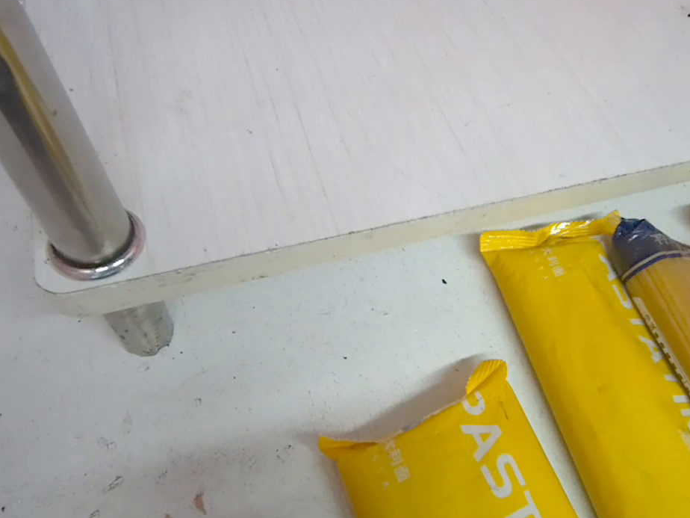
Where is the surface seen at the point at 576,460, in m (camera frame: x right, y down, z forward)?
(0.104, 0.084, 0.208)

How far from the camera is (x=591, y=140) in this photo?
243 mm

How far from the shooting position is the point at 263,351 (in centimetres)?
24.3

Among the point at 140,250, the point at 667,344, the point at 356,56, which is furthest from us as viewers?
the point at 356,56

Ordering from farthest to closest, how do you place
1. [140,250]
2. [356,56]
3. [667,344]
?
[356,56] > [667,344] > [140,250]

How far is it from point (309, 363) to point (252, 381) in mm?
27

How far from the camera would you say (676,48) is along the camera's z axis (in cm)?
29.2

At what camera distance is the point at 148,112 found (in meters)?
0.230

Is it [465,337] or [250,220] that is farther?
[465,337]

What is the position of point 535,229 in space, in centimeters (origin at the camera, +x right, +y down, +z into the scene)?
(10.6, -1.4, 26.9)

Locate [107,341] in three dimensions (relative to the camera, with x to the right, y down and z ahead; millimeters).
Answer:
(-108, 37, 242)

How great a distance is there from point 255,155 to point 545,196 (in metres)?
0.130

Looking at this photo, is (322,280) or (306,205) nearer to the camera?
(306,205)

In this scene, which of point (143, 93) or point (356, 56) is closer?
point (143, 93)

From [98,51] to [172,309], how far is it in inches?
4.47

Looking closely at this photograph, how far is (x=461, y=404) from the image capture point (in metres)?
0.205

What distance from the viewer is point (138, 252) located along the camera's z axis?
190 millimetres

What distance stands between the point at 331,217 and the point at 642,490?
0.537 ft

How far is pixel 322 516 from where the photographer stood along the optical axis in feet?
0.665

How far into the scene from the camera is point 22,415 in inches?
8.73

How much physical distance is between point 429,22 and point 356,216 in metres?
0.136

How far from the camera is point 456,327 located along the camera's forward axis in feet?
0.837

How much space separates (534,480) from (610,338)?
0.077 m
